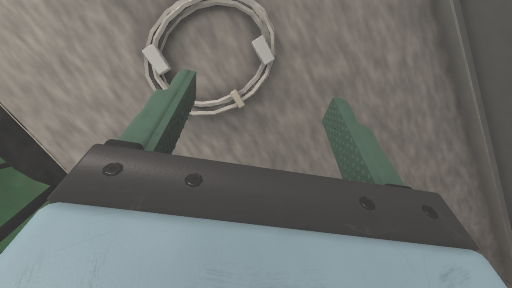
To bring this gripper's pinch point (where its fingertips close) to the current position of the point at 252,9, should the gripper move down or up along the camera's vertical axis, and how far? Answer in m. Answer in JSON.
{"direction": "up", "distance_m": 0.101}

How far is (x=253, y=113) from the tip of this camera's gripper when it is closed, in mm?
108

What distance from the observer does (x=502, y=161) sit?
0.928 ft

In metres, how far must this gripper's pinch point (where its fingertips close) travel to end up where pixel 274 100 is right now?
0.11

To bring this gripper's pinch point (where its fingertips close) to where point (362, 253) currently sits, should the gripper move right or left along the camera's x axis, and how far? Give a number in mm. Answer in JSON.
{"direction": "right", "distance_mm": 20}

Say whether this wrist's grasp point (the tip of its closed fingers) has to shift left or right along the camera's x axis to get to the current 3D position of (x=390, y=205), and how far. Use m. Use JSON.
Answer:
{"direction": "right", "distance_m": 0.035}

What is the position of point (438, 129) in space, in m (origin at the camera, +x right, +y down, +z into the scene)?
(0.238, -0.019, 0.291)

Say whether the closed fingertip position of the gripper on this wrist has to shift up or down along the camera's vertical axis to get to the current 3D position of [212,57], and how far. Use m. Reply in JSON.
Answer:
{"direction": "up", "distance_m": 0.060}

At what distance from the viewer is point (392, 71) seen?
10.30 inches

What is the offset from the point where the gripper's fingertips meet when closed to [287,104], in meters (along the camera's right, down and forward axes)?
(0.031, -0.015, 0.109)

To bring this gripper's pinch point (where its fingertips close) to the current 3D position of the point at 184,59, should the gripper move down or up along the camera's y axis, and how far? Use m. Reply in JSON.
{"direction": "up", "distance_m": 0.057}

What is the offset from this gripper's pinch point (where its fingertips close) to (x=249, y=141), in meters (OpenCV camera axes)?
(-0.013, 0.028, 0.117)

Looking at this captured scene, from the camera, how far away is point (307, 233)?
0.05m

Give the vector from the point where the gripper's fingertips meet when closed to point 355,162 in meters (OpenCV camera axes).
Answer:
(0.043, 0.040, -0.041)

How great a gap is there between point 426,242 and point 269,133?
21.3 cm

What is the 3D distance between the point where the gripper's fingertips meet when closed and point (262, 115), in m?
0.11

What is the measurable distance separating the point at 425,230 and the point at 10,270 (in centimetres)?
9.3

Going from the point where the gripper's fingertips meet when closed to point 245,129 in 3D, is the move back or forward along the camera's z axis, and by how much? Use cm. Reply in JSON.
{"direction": "forward", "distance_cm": 11.2}

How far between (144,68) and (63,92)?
0.282 feet

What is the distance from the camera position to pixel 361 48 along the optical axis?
0.25m
